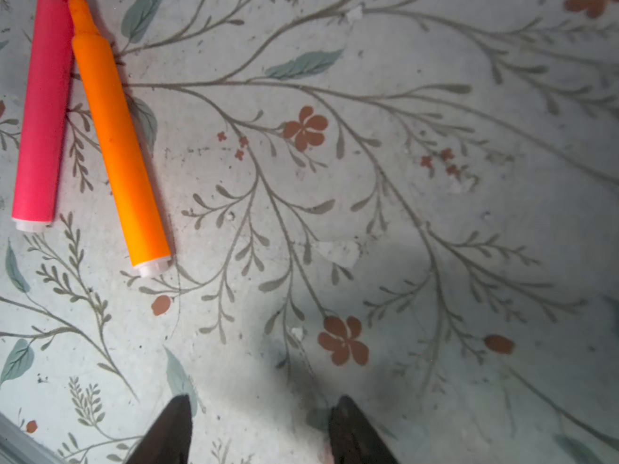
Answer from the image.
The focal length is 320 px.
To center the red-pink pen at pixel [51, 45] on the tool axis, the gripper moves 9.1 centimetres to the left and 9.4 centimetres up.
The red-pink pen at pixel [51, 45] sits 16.4 centimetres from the gripper's fingertips.
